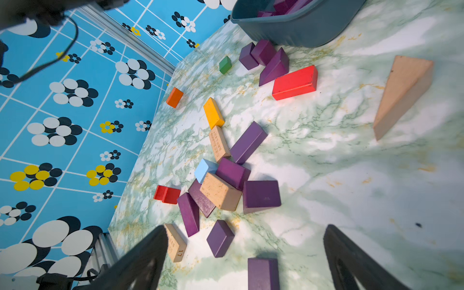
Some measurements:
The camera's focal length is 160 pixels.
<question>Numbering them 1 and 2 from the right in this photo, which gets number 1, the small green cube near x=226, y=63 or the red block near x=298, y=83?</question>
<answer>the red block</answer>
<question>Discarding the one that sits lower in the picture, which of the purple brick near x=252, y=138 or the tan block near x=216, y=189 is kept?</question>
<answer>the purple brick</answer>
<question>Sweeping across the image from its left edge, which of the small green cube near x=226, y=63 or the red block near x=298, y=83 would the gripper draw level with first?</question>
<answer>the small green cube</answer>
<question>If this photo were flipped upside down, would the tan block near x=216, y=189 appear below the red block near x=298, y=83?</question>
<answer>no</answer>
